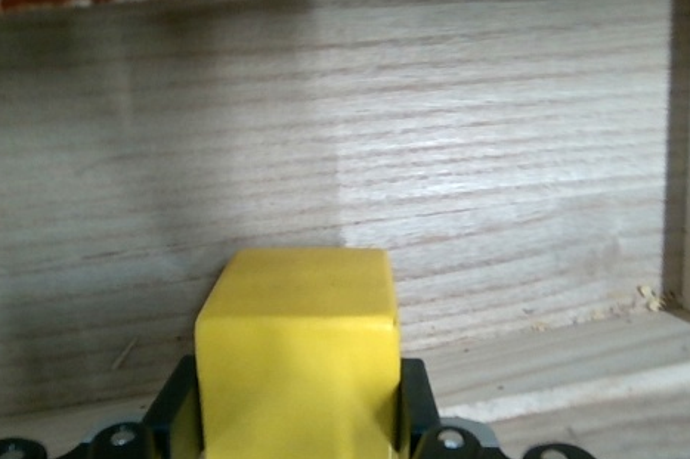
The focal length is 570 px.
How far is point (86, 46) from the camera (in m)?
0.184
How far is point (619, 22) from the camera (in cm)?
21.1
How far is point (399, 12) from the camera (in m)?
0.197
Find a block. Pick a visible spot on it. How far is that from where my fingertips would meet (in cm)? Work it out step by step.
Where the fingertips would meet: pixel (305, 390), depth: about 16.4 cm
Block: pixel (300, 365), depth: about 13.9 cm
Ahead = object depth - fingertip depth = 13.9 - 16.4 = -2.5 cm
Right of the fingertips: about 0.0 cm
Down from the fingertips: about -1.5 cm
Straight-line distance = sqrt(ahead^2 + right^2 + down^2) = sqrt((-2.5)^2 + 0.0^2 + (-1.5)^2) = 2.9 cm
